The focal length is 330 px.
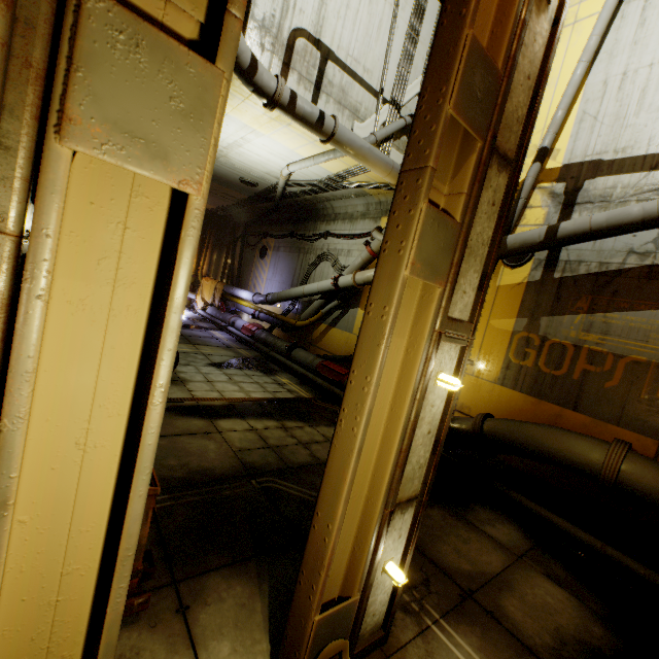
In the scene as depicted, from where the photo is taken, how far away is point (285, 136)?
30.3ft

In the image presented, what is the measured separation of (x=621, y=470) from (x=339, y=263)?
10.7 meters

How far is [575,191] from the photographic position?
758cm

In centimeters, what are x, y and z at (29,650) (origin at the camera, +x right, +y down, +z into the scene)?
(-132, 141, 145)

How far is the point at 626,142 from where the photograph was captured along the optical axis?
22.9 ft

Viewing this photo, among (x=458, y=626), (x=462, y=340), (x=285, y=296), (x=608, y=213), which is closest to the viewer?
(x=462, y=340)

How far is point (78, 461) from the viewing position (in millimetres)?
1407

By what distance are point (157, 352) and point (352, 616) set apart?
2679 mm

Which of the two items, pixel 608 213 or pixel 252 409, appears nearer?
pixel 608 213

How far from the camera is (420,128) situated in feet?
7.07

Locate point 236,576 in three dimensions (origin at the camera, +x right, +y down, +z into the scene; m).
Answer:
(-0.98, 2.59, 3.46)

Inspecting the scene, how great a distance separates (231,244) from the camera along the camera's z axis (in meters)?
22.8

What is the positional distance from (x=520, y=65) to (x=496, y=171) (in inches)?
30.4

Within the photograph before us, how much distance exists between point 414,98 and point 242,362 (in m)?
10.0

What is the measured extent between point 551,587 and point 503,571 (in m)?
0.64

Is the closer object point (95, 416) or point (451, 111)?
point (95, 416)

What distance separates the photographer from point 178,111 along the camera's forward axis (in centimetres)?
119

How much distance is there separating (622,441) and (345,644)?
19.3ft

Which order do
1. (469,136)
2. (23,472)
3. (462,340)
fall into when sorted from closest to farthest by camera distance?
(23,472), (469,136), (462,340)

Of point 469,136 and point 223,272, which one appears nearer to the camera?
point 469,136

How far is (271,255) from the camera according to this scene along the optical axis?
18.6 m

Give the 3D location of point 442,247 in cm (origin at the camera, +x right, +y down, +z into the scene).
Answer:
(78, -57, 228)

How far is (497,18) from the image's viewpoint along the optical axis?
231cm
